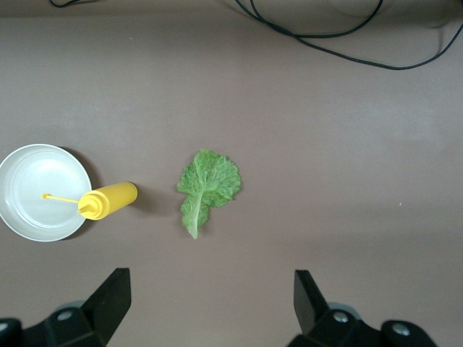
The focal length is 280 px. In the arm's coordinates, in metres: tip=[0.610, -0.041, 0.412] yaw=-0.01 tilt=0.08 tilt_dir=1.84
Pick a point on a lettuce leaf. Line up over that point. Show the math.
Lettuce leaf: pixel (211, 180)
Where the gripper would land: (230, 196)
Error right in the picture: about -0.037 m
Error up in the picture: about 0.033 m
Picture right, in the arm's axes = (cos(yaw), sin(yaw)) = (cos(-0.01), sin(-0.01)) = (1.000, -0.010)
Picture up, in the arm's axes = (-sin(yaw), cos(yaw)) = (0.010, 1.000)
Move = error right * picture right + error up * picture up = -0.037 * (1.000, -0.010) + 0.033 * (0.010, 1.000) = (-0.037, 0.033) m
Target = tip + move = (0.610, -0.041) + (-0.037, 0.033) = (0.573, -0.008) m
Length of the move = sqrt((-0.037)^2 + 0.033^2) = 0.050 m
Lined up before the move (within 0.02 m)? 0.050 >= 0.02, so no
